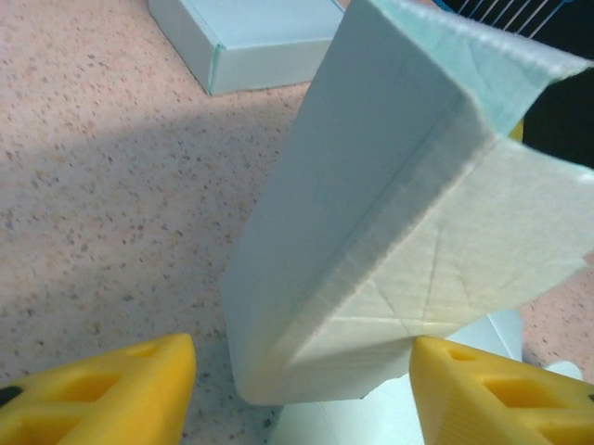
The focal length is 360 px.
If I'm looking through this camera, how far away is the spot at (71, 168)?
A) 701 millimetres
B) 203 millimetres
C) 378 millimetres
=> B
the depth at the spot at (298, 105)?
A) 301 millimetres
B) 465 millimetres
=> A
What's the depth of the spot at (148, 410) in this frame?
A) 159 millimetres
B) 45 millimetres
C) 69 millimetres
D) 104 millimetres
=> C
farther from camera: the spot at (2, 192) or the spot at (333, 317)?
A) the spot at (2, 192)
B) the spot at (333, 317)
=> A
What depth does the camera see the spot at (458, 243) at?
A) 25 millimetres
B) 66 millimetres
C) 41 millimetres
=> B
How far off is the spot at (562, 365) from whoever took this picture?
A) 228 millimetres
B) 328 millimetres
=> A
